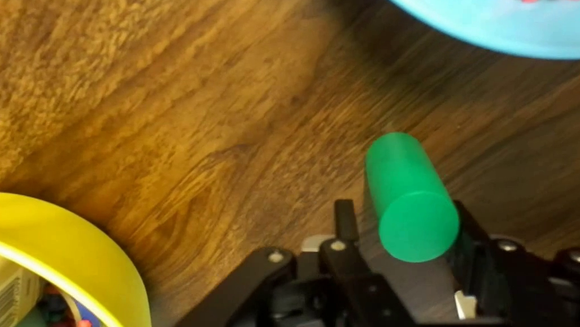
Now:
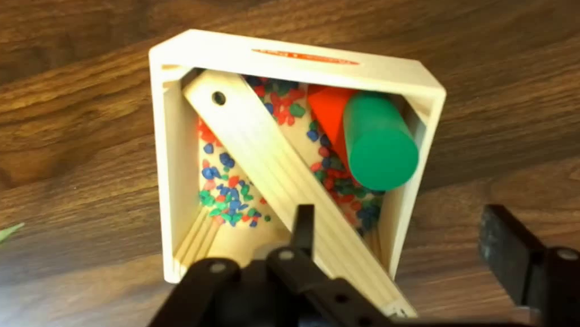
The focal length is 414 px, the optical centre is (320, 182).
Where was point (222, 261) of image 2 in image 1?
on the gripper
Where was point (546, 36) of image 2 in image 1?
out of view
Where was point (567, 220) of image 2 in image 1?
out of view
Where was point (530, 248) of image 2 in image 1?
on the gripper
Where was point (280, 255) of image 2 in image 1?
on the gripper
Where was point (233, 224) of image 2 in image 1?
out of view
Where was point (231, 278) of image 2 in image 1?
on the gripper
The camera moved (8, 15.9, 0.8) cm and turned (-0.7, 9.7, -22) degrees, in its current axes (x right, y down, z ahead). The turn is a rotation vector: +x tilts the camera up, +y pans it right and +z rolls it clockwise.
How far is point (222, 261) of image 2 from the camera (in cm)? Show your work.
Match in image 1: it moves with the camera, so can't triangulate
Depth by eye ≈ 11.5 cm
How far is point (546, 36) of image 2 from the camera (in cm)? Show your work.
Match in image 1: out of view, so can't triangulate
Depth by eye ≈ 22.9 cm
